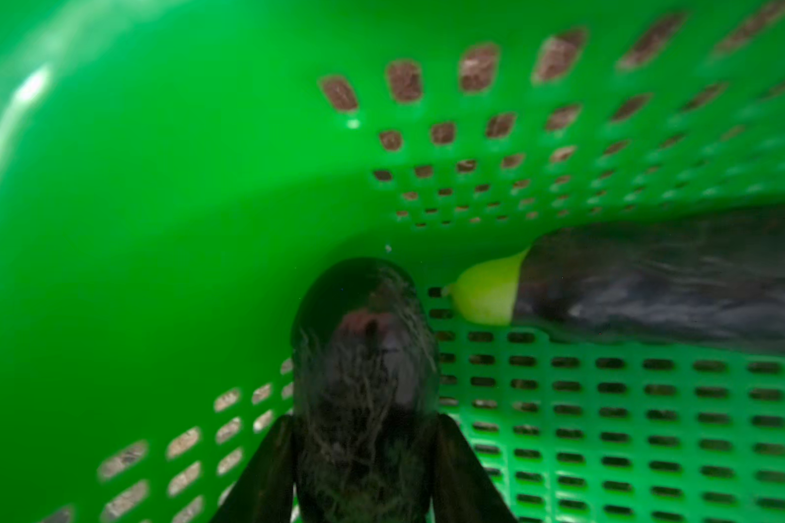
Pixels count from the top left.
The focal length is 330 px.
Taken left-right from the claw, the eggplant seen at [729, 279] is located 0.088 metres to the right.
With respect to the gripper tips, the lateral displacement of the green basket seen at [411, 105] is 0.008 metres to the right.
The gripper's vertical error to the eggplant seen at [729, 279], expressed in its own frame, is 0.044 metres up.
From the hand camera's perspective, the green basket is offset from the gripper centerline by 0.081 metres up.
